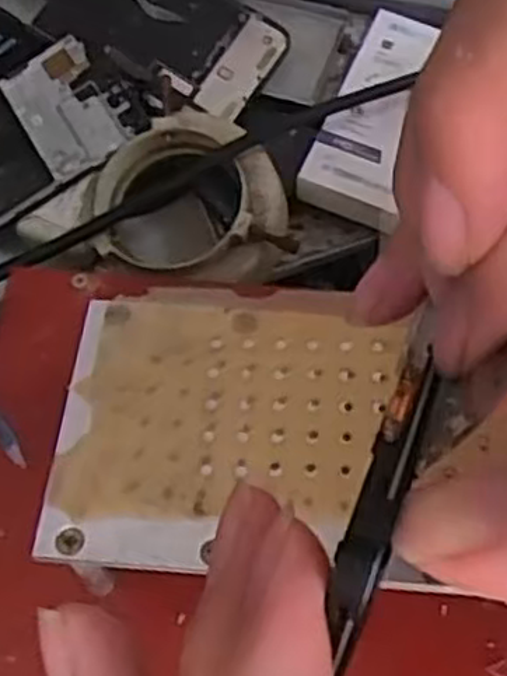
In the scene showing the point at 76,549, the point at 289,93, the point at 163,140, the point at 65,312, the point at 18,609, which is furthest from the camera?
the point at 289,93

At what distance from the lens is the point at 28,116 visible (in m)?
0.43

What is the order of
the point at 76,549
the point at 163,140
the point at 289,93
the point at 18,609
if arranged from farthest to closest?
the point at 289,93, the point at 163,140, the point at 18,609, the point at 76,549

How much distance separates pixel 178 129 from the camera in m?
0.41

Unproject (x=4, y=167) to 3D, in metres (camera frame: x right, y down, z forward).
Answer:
(-0.115, -0.079, 0.427)

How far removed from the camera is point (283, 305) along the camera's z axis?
11.61 inches

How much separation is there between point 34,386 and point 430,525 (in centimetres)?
24.7

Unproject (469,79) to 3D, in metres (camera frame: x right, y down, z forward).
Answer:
(0.027, -0.033, 0.113)

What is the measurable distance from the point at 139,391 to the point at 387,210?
17.2 cm

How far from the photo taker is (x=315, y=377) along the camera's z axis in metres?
0.28

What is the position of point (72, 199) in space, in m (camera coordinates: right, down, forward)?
(-0.082, -0.063, 0.418)

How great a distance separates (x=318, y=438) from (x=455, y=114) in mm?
170

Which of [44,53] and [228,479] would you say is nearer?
[228,479]

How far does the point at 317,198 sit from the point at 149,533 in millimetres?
205

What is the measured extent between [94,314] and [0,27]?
0.23 m

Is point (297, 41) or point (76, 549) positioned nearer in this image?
point (76, 549)

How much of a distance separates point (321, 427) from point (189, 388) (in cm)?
4.2

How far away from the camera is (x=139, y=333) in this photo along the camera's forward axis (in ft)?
0.96

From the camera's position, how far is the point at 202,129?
1.349 feet

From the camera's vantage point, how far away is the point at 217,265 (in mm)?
399

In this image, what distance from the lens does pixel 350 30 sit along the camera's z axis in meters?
0.47

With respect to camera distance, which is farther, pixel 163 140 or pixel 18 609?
pixel 163 140

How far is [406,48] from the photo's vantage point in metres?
0.43
